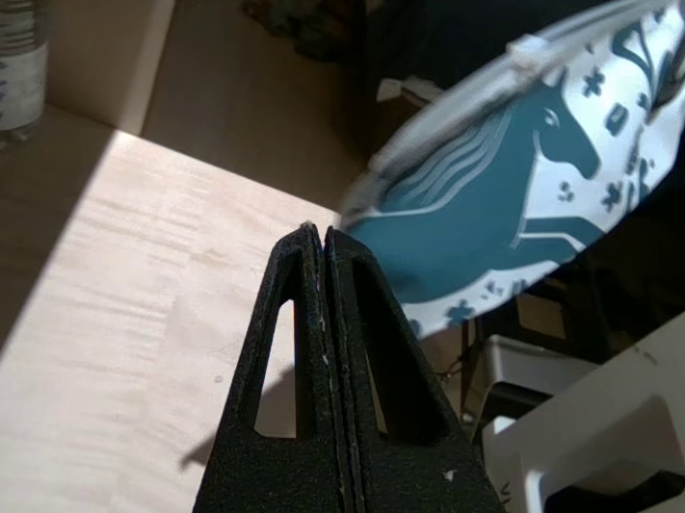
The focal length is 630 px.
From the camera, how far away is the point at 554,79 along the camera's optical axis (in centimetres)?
24.4

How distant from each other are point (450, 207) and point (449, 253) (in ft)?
0.06

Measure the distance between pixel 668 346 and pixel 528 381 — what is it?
8.15 inches

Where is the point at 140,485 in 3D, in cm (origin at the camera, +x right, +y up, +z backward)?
(-10.2, -11.5, -30.0)

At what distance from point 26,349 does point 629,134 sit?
30.3 centimetres

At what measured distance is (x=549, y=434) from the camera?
483 millimetres

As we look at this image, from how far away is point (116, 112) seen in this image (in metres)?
0.43

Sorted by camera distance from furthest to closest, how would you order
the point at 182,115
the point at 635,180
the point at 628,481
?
the point at 182,115
the point at 628,481
the point at 635,180

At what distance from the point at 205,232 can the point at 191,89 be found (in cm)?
136.5

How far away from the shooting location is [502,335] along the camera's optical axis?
24.60 inches

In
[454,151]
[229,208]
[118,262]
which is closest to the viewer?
[454,151]

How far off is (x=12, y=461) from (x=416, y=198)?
0.734 feet

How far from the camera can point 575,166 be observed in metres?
0.25

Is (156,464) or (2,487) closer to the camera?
(2,487)

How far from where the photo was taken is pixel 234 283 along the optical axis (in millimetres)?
402

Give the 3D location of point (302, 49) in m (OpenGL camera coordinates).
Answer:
(-0.137, 0.655, -1.991)

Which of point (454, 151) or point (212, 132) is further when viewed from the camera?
point (212, 132)

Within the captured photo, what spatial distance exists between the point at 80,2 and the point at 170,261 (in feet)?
0.55

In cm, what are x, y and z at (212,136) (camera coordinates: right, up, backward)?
(-34.3, 31.3, -160.4)

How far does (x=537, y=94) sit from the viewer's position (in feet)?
0.79

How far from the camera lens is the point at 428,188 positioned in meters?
0.23

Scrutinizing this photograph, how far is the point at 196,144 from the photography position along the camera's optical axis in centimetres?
154.8

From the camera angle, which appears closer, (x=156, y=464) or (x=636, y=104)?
(x=636, y=104)
